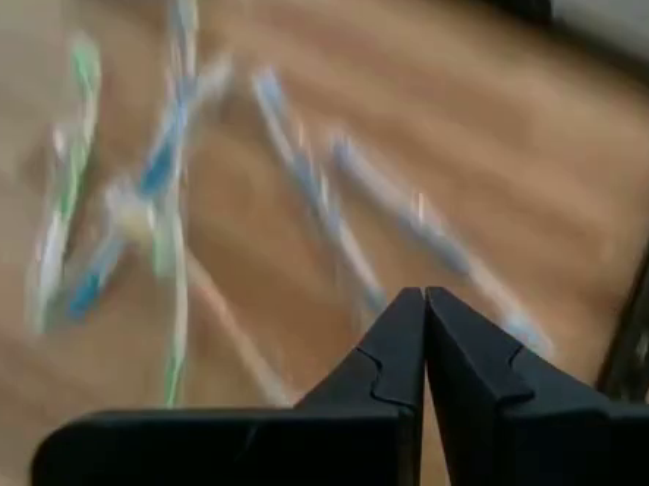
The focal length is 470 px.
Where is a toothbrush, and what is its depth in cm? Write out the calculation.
Location: (415, 215)
Edges: (334, 136), (552, 347)
Size in the image = √((552 - 334)² + (347 - 136)²) = 303 px
Actual size ≈ 18.6 cm
Depth = focal length × actual size / size in the image = 470 × 18.6 / 303 = 28.9 cm
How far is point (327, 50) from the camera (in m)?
0.330
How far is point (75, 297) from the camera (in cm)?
26.2
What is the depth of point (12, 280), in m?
0.269
